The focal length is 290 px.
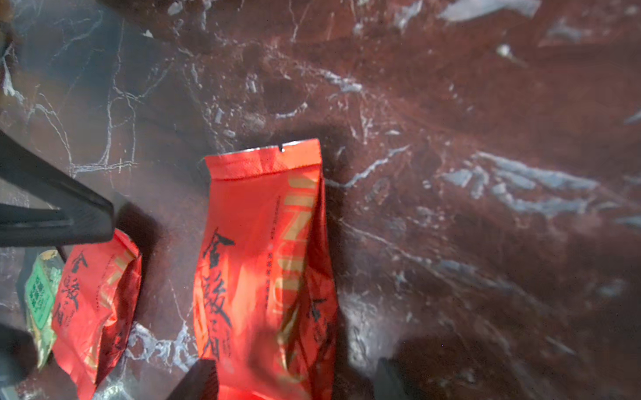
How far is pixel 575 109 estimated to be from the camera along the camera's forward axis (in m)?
0.087

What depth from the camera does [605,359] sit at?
3.22 inches

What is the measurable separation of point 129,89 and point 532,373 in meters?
0.236

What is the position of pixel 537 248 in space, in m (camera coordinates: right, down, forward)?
(0.061, 0.013, 0.089)

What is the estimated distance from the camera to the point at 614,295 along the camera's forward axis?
0.082m

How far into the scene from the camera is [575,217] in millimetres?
86

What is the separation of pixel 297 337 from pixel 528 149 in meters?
0.088

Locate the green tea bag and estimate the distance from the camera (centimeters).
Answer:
(39,292), 21.3 centimeters

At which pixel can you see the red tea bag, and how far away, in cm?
(267,274), 9.8 cm

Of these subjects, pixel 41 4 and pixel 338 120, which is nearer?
pixel 338 120

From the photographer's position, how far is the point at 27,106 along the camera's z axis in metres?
0.259

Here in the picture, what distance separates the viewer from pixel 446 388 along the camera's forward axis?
96 millimetres

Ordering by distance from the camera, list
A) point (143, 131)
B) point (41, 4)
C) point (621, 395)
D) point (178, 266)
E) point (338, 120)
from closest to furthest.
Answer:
point (621, 395)
point (338, 120)
point (178, 266)
point (143, 131)
point (41, 4)

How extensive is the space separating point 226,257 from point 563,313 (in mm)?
103

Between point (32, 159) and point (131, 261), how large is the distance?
80 mm

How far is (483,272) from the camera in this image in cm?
9.4

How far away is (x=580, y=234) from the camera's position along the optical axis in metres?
0.085

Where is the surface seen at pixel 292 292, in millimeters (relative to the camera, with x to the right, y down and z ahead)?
(-10, 28, 96)
